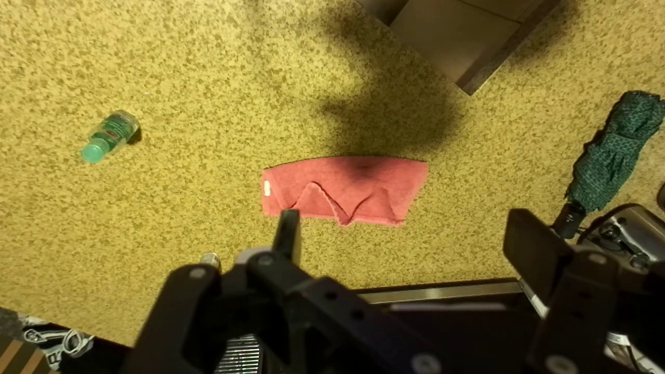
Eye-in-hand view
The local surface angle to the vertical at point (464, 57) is 87°.
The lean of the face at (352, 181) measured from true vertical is 85°.
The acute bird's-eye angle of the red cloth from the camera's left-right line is 2°.
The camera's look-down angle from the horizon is 58°.
